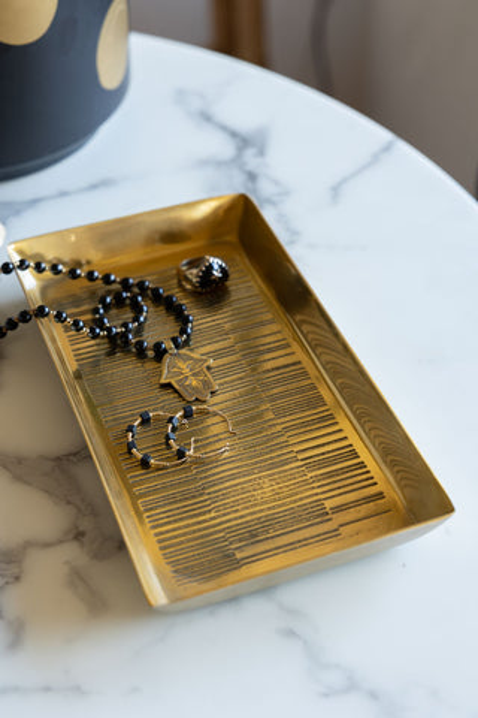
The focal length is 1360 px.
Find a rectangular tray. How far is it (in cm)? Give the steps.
Pixel: (266, 392)
Endpoints: (96, 225), (341, 560)
Apparent span = √((341 - 96)² + (560 - 225)²) = 415 px
Actual span ≈ 16.5 cm
Distance = focal length · actual span / apparent span = 1360 · 16.5 / 415 = 54.1 cm
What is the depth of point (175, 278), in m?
0.615
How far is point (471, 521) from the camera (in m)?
0.522
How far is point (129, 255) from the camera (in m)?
0.624
